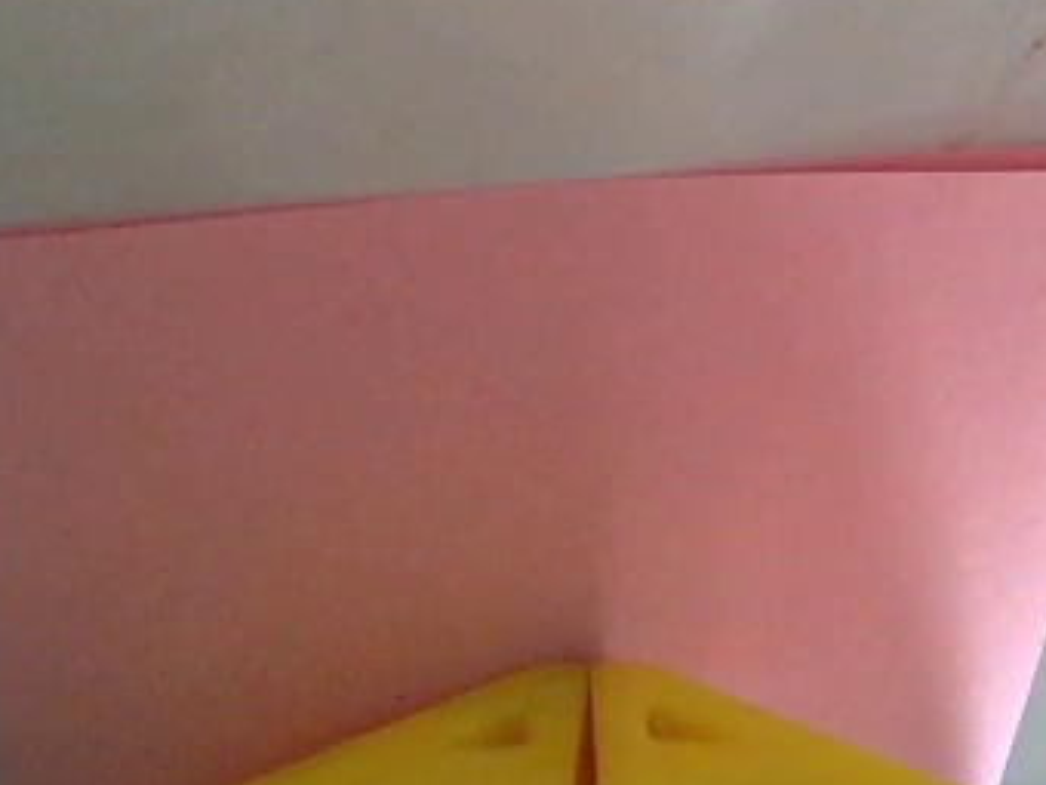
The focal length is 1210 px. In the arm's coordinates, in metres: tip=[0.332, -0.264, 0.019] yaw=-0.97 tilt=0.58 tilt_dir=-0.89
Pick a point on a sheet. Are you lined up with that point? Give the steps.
Sheet: at (533, 447)
Spot straight below the gripper: (580, 721)
Offset right in the image ≈ -0.004 m
Offset up in the image ≈ 0.027 m
Image right, in the arm's axes = (cos(yaw), sin(yaw)) = (cos(-0.97), sin(-0.97)) = (0.565, -0.825)
Image up, in the arm's axes = (-sin(yaw), cos(yaw)) = (0.825, 0.565)
Move = offset right · image right + offset up · image up = -0.004 · (0.565, -0.825) + 0.027 · (0.825, 0.565) = (0.020, 0.019) m
New position = tip + move = (0.332, -0.264) + (0.020, 0.019) = (0.352, -0.245) m
Length of the move = √(0.020² + 0.019²) = 0.028 m
Lined up (within 0.02 m)? 0.028 ≥ 0.02, so no
